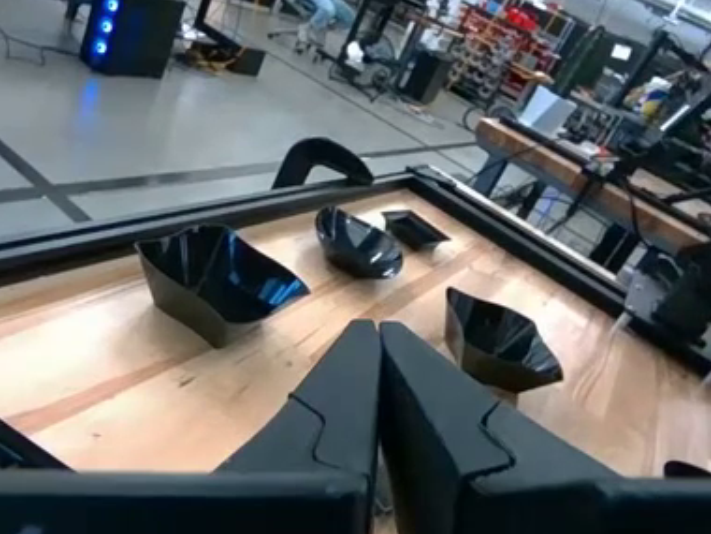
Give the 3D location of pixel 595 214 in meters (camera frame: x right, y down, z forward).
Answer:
(0.671, -0.148, 1.722)

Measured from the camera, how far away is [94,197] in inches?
84.76

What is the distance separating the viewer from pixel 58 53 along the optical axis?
10.679 feet

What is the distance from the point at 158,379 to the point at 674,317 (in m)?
0.610

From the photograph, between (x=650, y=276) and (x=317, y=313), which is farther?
(x=650, y=276)

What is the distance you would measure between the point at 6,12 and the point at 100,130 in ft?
4.983

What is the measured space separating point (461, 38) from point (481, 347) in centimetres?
495.4

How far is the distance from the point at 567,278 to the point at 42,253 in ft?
1.966

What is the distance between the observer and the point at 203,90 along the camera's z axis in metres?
3.805

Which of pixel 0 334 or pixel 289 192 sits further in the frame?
pixel 289 192

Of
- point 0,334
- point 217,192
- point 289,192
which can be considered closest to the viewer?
point 0,334

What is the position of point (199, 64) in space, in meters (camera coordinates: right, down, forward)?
(-1.127, -1.454, 4.267)

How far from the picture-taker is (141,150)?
267.9 cm

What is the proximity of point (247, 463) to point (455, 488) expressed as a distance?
23 mm

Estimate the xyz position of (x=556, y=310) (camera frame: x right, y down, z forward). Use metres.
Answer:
(0.218, 0.046, 0.670)

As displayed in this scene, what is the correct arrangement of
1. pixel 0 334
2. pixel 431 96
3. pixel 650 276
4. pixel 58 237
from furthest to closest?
pixel 431 96 > pixel 650 276 > pixel 58 237 > pixel 0 334

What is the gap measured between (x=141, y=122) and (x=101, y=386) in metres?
2.929

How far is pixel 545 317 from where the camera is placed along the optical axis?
63.4 centimetres

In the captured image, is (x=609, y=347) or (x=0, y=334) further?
(x=609, y=347)

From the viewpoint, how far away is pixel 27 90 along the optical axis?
8.798ft

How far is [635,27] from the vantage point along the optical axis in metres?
4.660

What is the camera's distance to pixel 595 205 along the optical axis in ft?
5.584

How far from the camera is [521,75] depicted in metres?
4.848
